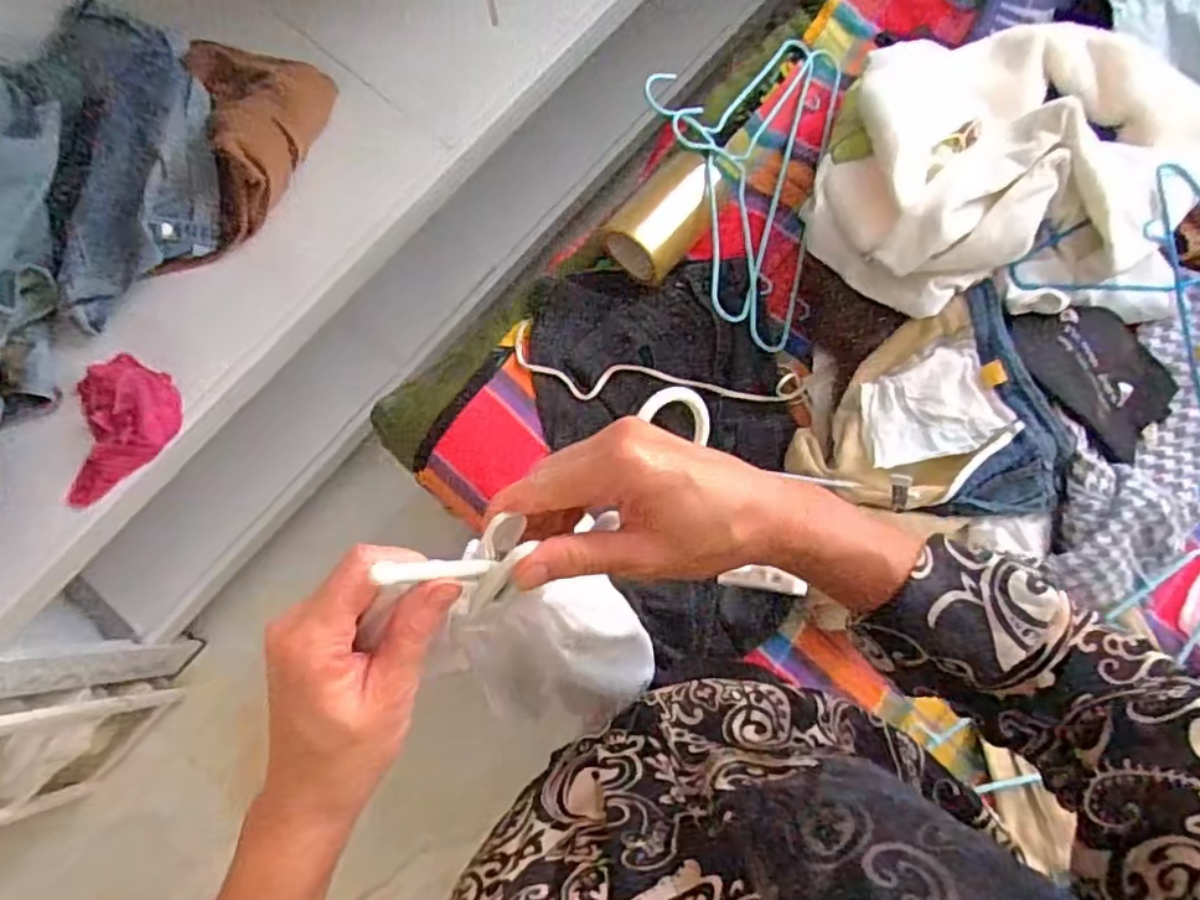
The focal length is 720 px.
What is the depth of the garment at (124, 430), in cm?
93.6
